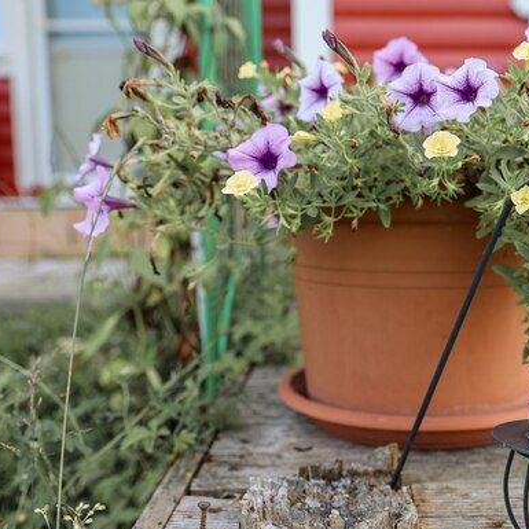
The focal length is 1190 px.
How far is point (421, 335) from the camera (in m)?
1.19
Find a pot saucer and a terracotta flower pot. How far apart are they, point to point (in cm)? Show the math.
Pot saucer: pixel (395, 425), depth ≈ 118.2 cm
Terracotta flower pot: pixel (407, 333), depth ≈ 118.7 cm
Offset across the image ≈ 9.2 cm
Depth offset = 118.7 - 118.2 = 0.5 cm
Total distance = √(offset across the image² + depth offset²) = √(9.2² + 0.5²) = 9.2 cm
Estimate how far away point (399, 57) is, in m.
1.24
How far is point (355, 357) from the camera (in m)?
1.21
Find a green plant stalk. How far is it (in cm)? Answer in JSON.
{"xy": [72, 356], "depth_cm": 103.8}
